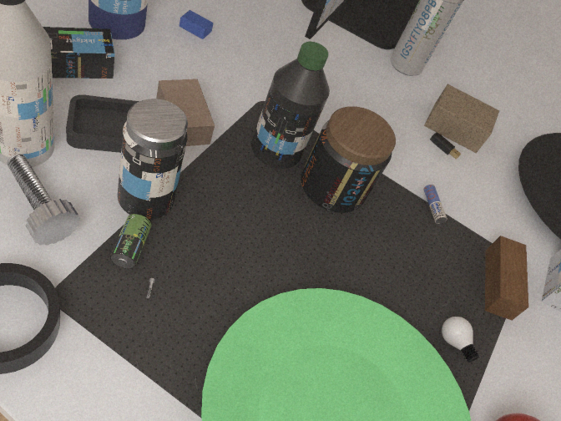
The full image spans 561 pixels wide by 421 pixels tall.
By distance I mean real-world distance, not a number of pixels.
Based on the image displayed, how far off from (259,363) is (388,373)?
0.429 ft

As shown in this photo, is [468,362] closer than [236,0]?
Yes

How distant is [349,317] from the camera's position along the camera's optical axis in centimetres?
60.7

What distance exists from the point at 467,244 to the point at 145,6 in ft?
1.663

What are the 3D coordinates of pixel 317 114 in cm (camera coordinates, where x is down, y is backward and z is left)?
(-10.6, -66.4, -4.1)

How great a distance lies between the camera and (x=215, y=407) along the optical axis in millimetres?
511

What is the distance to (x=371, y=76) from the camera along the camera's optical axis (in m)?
0.883

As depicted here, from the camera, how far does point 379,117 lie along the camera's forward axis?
26.31 inches

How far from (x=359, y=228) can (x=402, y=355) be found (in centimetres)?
16.0

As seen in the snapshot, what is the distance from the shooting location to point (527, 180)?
81.1 cm

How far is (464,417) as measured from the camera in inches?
22.39

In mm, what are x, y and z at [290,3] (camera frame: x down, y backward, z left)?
(-323, -940, -15)

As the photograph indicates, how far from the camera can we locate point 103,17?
760 mm

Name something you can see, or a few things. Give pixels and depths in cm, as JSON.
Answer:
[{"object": "jar", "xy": [347, 159], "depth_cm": 63.4}, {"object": "tray", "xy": [97, 122], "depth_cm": 68.7}, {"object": "plug", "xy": [445, 145], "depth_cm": 81.5}, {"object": "battery", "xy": [435, 204], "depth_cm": 73.7}]

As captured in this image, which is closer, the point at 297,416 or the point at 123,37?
the point at 297,416

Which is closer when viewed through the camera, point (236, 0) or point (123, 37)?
point (123, 37)

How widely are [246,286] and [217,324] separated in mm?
54

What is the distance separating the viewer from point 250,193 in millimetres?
686
